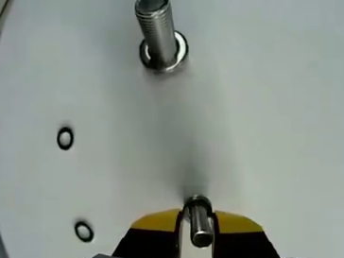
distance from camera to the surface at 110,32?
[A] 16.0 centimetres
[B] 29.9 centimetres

[A] 16.0 centimetres

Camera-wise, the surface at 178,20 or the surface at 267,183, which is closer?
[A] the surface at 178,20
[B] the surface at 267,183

[B] the surface at 267,183

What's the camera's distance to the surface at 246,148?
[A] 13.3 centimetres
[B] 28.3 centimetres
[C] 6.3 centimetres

[A] 13.3 centimetres

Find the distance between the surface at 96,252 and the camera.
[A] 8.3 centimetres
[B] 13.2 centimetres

[B] 13.2 centimetres

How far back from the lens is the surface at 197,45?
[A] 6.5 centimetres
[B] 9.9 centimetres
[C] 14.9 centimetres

[C] 14.9 centimetres

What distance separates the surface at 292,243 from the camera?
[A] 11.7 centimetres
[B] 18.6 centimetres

[A] 11.7 centimetres

